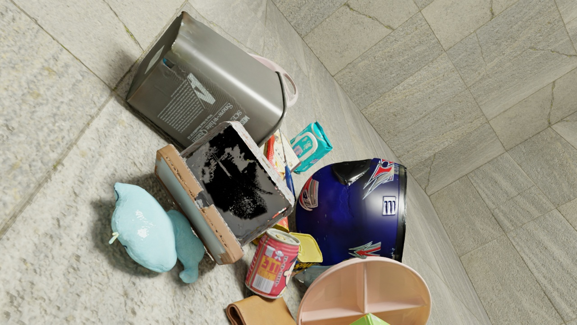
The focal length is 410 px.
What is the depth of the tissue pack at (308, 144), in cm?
114.7
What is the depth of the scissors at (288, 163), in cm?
90.8
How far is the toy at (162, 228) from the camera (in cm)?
53.3
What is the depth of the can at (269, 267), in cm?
66.3
